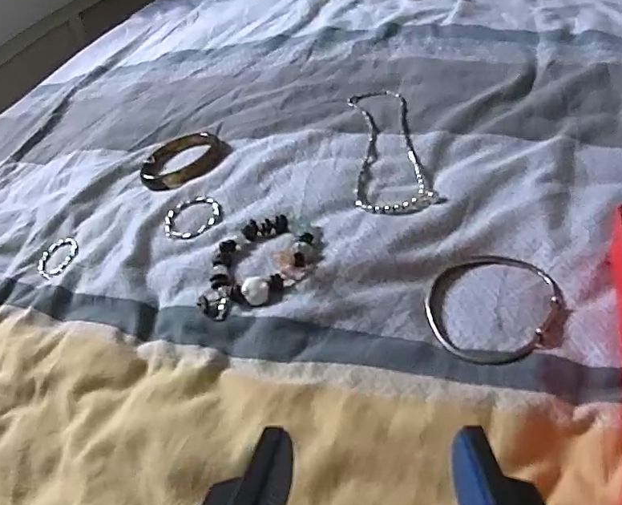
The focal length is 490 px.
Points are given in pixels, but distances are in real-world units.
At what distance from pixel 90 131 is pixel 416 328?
486mm

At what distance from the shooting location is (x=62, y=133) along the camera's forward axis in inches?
22.89

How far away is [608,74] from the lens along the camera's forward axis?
37.6 cm

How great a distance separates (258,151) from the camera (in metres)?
0.392

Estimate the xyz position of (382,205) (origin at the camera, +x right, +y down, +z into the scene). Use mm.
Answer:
(44, -30, 304)

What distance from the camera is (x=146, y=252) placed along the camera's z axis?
0.333m

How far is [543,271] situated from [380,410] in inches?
4.56

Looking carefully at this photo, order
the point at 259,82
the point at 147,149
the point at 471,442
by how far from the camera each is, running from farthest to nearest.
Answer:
the point at 259,82
the point at 147,149
the point at 471,442

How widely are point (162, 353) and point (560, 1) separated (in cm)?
66.8

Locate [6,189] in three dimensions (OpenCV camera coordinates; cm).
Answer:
(-37.1, -8.6, 51.3)

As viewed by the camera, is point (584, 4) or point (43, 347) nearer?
point (43, 347)

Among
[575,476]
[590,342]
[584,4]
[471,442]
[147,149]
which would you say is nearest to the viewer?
[471,442]

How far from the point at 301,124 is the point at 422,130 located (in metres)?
0.105

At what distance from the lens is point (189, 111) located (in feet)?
1.635

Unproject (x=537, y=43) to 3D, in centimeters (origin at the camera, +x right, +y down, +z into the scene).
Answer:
(23.3, -23.3, 45.6)

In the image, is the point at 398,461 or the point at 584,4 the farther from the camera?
the point at 584,4

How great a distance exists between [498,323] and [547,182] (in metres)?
0.117

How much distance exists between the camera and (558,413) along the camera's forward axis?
0.596ft

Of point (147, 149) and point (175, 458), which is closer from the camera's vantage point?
point (175, 458)

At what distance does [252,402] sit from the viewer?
0.222 metres

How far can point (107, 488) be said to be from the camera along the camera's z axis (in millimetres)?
201

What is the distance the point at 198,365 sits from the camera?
0.249 metres

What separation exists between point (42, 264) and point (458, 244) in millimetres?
323
